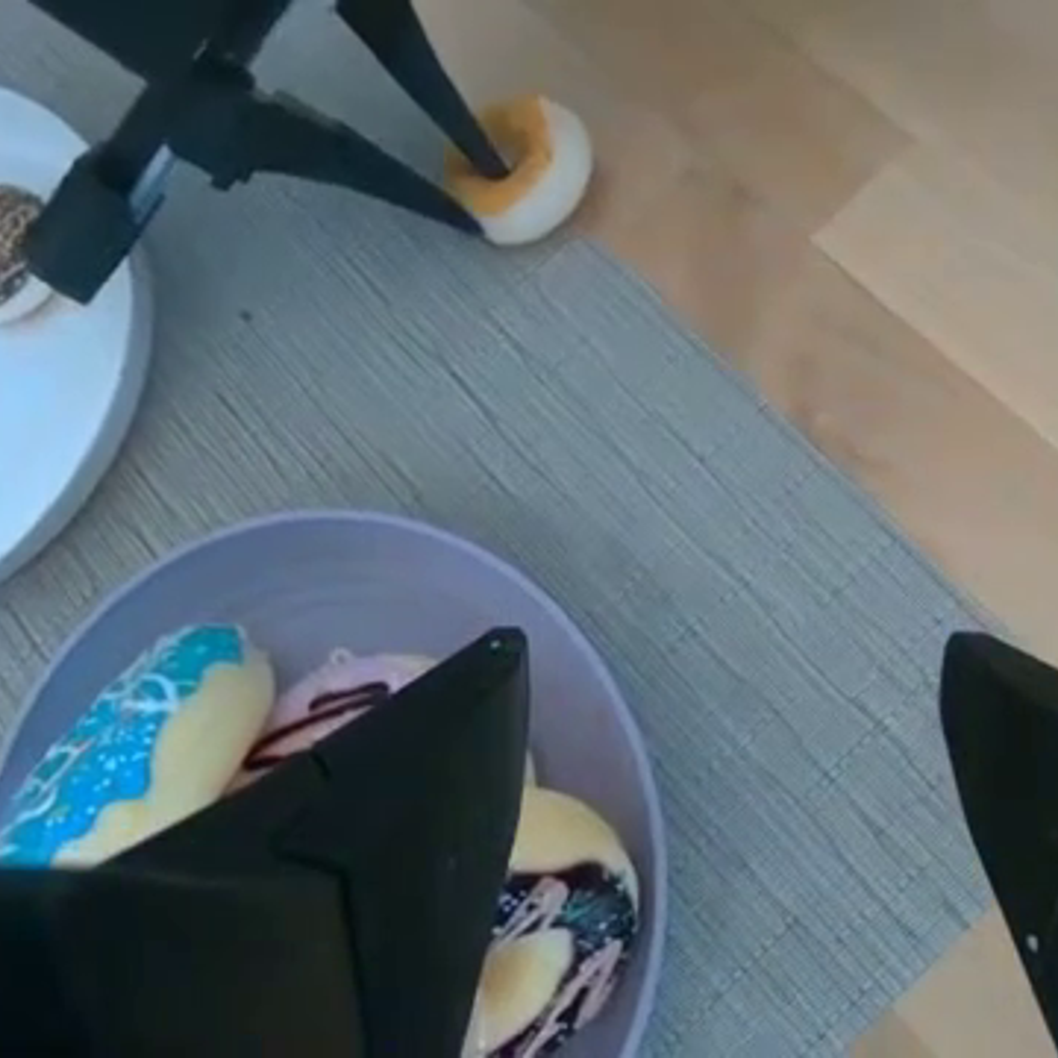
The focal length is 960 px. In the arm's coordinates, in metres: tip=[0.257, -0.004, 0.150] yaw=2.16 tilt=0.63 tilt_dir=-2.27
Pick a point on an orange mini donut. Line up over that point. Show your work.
Orange mini donut: at (521, 204)
Where the gripper would land: (818, 739)
Offset right in the image ≈ -0.086 m
Offset up in the image ≈ 0.163 m
Image right, in the arm's axes = (cos(yaw), sin(yaw)) = (cos(2.16), sin(2.16)) = (-0.556, 0.831)
Image up, in the arm's axes = (-sin(yaw), cos(yaw)) = (-0.831, -0.556)
Move = offset right · image right + offset up · image up = -0.086 · (-0.556, 0.831) + 0.163 · (-0.831, -0.556) = (-0.088, -0.162) m
New position = tip + move = (0.257, -0.004) + (-0.088, -0.162) = (0.169, -0.166) m
Distance to move = √((-0.088)² + (-0.162)²) = 0.184 m
Lined up already (within 0.02 m)? 0.184 ≥ 0.02, so no
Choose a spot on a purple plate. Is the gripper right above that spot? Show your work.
Purple plate: at (330, 577)
Where the gripper would land: (818, 739)
Offset right in the image ≈ -0.144 m
Offset up in the image ≈ 0.048 m
Image right, in the arm's axes = (cos(yaw), sin(yaw)) = (cos(2.16), sin(2.16)) = (-0.556, 0.831)
Image up, in the arm's axes = (-sin(yaw), cos(yaw)) = (-0.831, -0.556)
Move = offset right · image right + offset up · image up = -0.144 · (-0.556, 0.831) + 0.048 · (-0.831, -0.556) = (0.040, -0.146) m
New position = tip + move = (0.257, -0.004) + (0.040, -0.146) = (0.297, -0.150) m
Distance to move = √(0.040² + (-0.146)²) = 0.151 m
Lined up (within 0.02 m)? 0.151 ≥ 0.02, so no
